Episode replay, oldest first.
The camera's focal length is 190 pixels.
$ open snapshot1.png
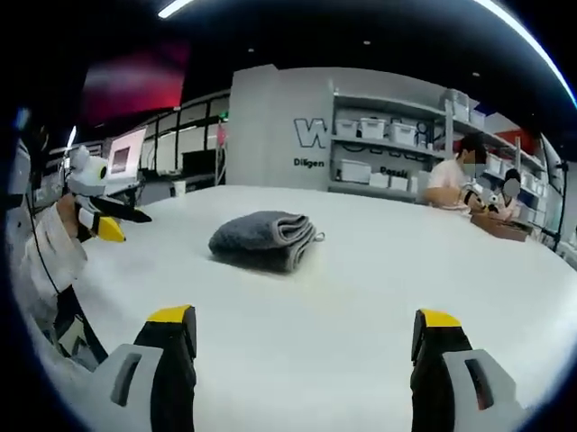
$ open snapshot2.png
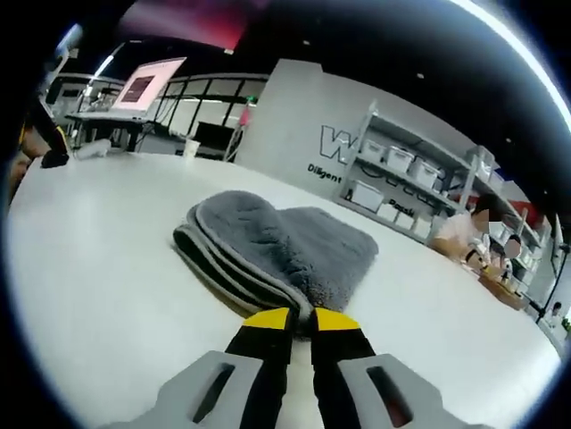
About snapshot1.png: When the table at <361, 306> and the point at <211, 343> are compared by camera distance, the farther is the table at <361, 306>.
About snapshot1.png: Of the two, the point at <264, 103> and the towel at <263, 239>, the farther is the point at <264, 103>.
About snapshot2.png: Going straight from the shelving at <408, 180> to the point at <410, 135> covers 62.6 cm.
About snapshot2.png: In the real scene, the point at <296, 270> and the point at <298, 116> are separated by 292.6 cm, point to point.
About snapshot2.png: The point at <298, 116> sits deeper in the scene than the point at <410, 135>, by 71.2 cm.
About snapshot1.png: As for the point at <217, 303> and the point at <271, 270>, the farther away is the point at <271, 270>.
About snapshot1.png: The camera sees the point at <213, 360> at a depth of 14.5 cm.
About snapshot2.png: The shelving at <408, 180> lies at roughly 185.8 cm from the camera.
